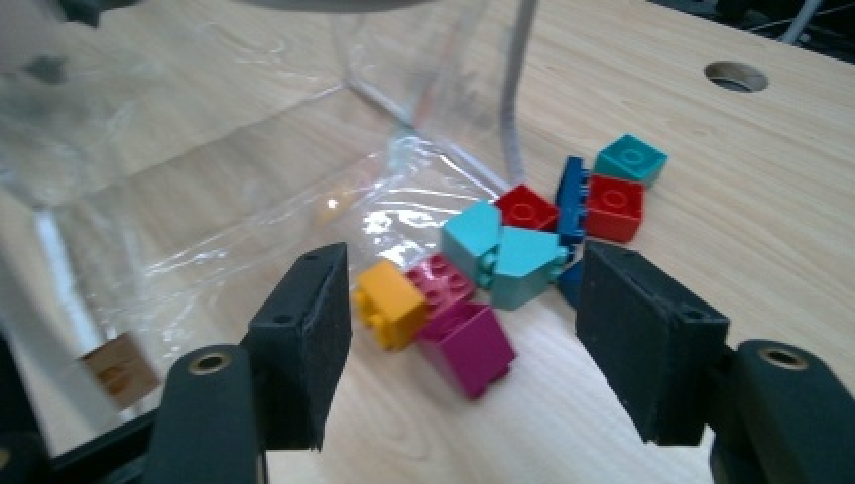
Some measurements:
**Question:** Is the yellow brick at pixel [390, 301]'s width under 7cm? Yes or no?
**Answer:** Yes

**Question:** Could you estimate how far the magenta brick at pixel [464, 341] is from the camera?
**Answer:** Approx. 19.7cm

